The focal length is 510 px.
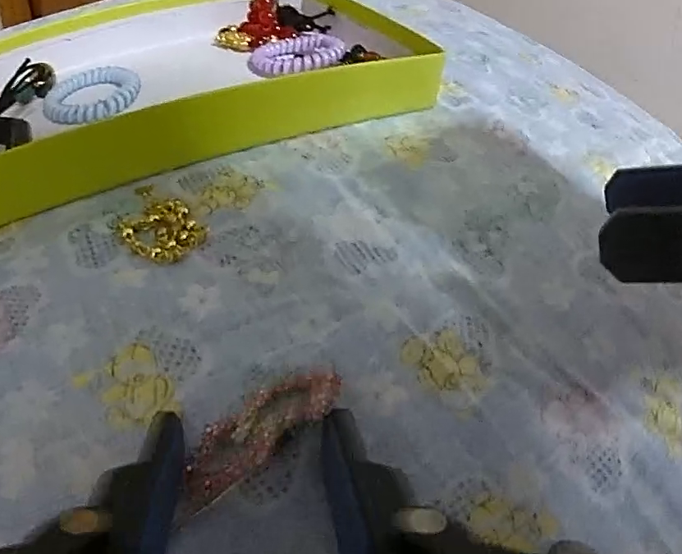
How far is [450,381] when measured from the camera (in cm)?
14.4

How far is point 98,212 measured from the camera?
17.7 cm

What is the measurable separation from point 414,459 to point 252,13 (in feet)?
0.89

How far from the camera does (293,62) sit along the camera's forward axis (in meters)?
0.25

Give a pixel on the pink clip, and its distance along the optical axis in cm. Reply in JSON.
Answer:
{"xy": [262, 429], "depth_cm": 12.2}

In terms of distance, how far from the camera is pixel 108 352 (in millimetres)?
136

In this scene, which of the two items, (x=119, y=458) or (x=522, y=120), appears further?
(x=522, y=120)

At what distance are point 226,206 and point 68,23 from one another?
0.19 m

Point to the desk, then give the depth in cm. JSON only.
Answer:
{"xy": [422, 265], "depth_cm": 17.6}

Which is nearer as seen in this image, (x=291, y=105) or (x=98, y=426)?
(x=98, y=426)

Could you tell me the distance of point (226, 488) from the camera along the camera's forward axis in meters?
0.11

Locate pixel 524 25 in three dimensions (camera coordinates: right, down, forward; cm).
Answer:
(49.3, -63.1, 111.5)

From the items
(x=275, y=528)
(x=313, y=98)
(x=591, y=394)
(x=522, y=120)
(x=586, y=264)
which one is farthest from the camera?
(x=522, y=120)

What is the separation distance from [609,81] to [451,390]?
1.22m

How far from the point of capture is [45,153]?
15.8 centimetres

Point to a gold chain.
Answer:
[162,228]

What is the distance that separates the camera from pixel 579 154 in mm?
253

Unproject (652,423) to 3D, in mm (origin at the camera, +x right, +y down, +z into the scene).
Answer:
(108, 47, 142)

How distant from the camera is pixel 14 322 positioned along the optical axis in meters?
0.14

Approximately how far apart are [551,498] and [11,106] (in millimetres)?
310
